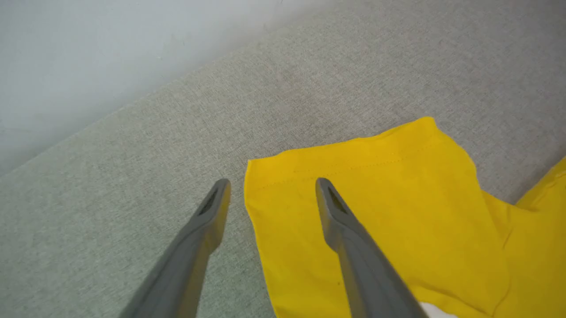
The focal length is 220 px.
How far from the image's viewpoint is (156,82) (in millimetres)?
288

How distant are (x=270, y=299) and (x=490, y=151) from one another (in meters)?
0.177

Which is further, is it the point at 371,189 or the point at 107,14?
the point at 107,14

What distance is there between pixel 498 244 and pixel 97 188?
259 millimetres

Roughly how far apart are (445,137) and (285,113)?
11.3 centimetres

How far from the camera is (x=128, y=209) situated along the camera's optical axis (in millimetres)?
139

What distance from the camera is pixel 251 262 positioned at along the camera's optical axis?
124 mm

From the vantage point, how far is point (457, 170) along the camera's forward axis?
0.138 meters

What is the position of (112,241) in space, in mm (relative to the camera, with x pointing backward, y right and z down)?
(-130, -104, 55)

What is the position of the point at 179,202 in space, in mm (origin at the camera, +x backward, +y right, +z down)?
(-140, -66, 32)

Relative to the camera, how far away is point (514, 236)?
12.6 centimetres

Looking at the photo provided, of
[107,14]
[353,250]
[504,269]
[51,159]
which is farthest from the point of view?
[107,14]

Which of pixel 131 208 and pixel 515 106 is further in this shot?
pixel 515 106

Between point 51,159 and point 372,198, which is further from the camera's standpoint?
point 51,159

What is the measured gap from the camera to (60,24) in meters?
0.184

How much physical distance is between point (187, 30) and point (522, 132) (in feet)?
1.089

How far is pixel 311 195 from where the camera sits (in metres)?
0.137

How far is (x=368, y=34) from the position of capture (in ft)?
0.659

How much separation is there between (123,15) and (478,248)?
340 millimetres

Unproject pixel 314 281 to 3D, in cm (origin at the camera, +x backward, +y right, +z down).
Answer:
(-12.0, 1.8, 7.1)

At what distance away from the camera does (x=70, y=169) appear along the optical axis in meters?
0.156

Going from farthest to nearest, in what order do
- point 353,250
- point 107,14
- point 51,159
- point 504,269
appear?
point 107,14 > point 51,159 > point 504,269 > point 353,250
